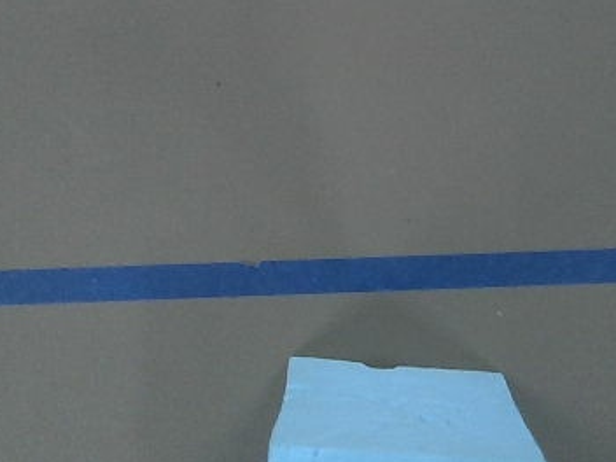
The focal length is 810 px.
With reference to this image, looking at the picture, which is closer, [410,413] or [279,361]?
[410,413]

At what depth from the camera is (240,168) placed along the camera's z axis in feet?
0.748

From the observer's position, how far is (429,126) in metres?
0.222

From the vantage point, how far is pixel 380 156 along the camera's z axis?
0.225 meters

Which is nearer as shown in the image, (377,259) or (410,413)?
(410,413)

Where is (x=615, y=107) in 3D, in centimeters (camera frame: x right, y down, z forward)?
(8.5, -3.4, 21.8)

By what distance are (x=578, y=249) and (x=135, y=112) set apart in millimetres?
129

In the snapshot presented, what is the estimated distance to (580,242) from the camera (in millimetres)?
225

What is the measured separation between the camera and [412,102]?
221 mm

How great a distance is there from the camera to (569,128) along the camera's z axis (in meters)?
0.220

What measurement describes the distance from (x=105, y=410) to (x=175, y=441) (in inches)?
0.86

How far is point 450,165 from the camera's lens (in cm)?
22.4

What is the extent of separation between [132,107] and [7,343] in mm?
76

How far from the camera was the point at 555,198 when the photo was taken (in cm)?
22.3

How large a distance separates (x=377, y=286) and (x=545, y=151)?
0.061 m

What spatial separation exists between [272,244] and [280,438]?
0.064m

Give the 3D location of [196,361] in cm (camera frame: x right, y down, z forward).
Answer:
(-3.1, 3.7, 23.9)

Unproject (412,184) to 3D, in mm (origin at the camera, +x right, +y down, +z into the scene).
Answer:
(29, -13, 225)

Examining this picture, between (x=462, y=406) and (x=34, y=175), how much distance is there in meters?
0.132

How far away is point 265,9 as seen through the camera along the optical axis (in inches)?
8.63
